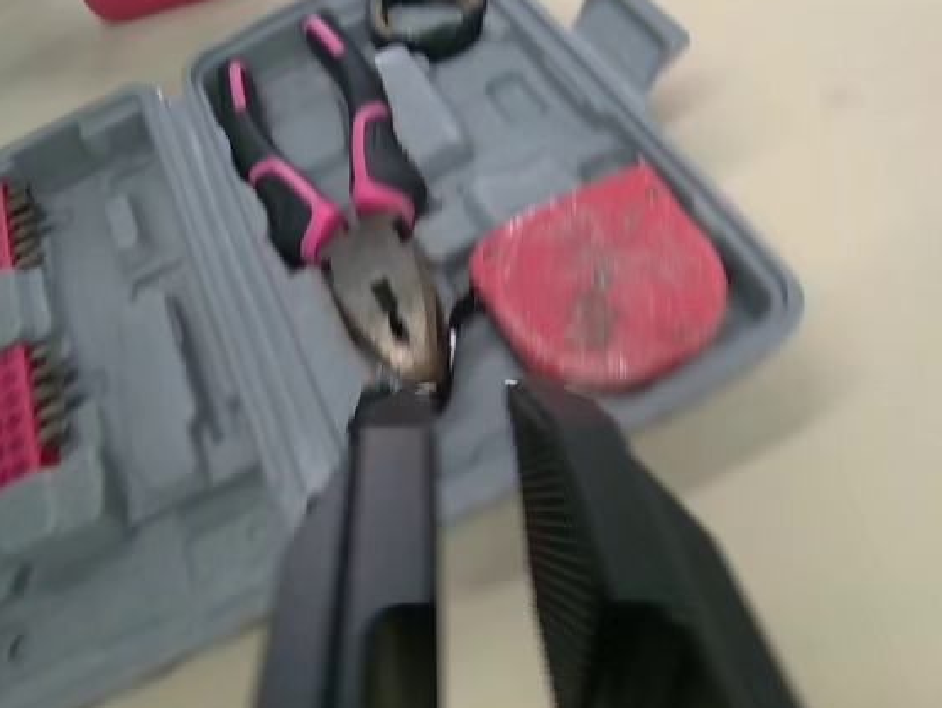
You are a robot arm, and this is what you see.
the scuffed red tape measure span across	2.3 inches
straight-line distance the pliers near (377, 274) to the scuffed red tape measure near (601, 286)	2.5 inches
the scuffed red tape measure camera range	6.9 inches
